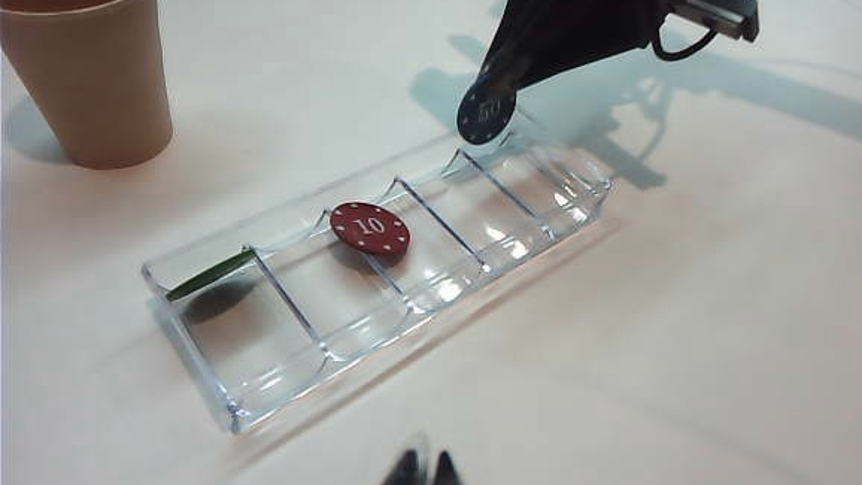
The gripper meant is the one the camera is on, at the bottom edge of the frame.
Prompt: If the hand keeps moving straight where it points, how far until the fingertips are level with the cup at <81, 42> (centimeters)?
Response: 21.6

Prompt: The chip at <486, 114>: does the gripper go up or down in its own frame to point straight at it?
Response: down

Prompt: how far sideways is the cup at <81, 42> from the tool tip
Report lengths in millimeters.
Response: 164 left

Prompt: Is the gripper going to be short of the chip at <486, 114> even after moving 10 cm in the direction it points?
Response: yep

